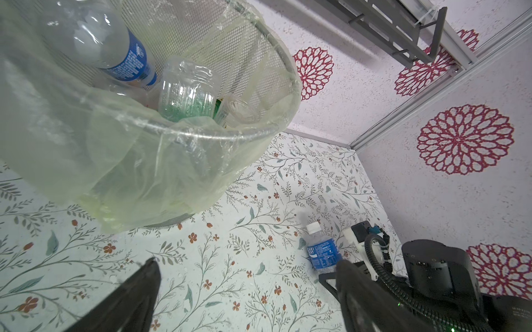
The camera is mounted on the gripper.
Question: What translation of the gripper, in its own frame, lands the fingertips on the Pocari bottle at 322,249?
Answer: 148 mm to the right, 244 mm down and 215 mm forward.

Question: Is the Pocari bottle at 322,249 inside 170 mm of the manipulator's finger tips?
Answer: Nope.

